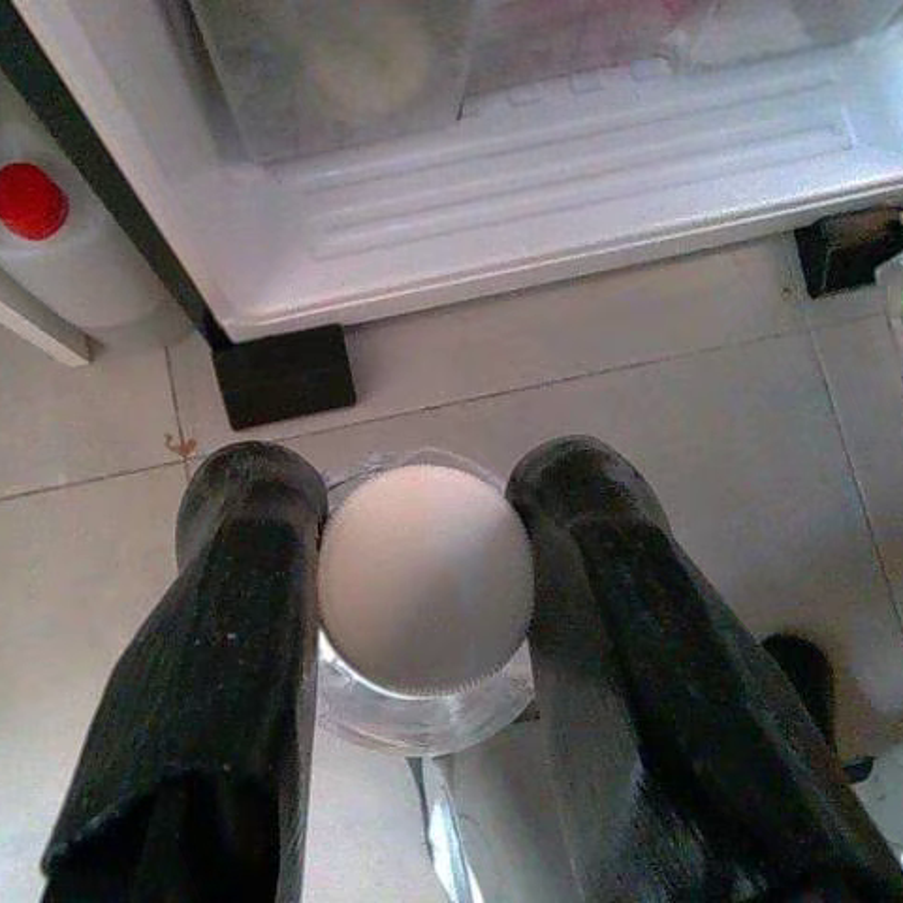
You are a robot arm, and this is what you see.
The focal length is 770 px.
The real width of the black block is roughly 6.8 cm.
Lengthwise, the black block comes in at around 10.8 cm.
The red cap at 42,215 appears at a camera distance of 43.7 cm.
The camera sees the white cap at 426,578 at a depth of 8.9 cm.
